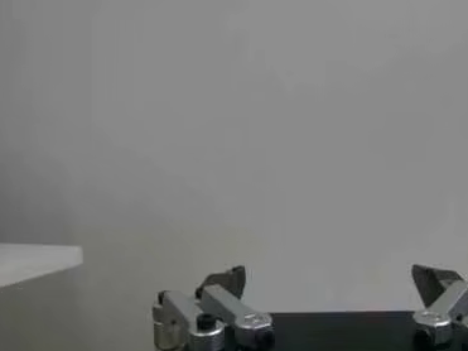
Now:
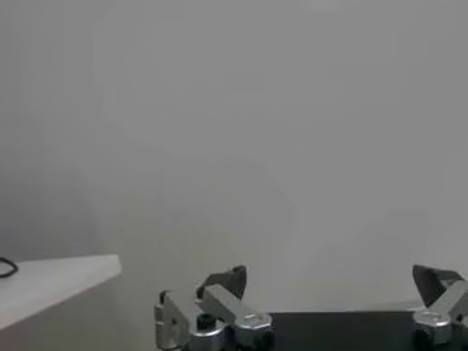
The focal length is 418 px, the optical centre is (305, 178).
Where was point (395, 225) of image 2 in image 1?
[356, 257]
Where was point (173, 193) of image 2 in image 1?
[148, 198]
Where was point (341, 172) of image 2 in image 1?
[311, 199]
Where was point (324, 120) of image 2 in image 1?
[302, 148]
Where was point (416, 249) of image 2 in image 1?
[373, 282]
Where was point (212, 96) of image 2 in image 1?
[200, 111]
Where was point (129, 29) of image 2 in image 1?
[131, 38]
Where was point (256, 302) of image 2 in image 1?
hidden
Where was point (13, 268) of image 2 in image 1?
out of view
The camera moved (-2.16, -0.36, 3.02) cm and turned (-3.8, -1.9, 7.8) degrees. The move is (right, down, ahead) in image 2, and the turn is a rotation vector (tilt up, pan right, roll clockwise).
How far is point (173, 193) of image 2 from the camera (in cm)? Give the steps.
Match in image 1: (148, 198)
Lens distortion: small
Corrected for the turn = (148, 198) rotated by (3.8, 1.9, -7.8) degrees = (166, 190)
Shift in x = 166 - 173 = -7 px, too small to triangulate
Depth by eye ≈ 67.6 cm
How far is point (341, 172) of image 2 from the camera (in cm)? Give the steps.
Match in image 1: (311, 199)
Lens distortion: small
Corrected for the turn = (311, 199) rotated by (3.8, 1.9, -7.8) degrees = (326, 169)
Shift in x = 326 - 341 = -15 px
Pixels from centre = 326 - 305 = 21 px
Depth = (focal length × move right - pixels from centre × move ahead) / shift = (418 × (-2.16) - 21 × 3.02) / (-15) = (-902.88 - 63.42) / (-15) = -966.3 / (-15) = 64.4 cm
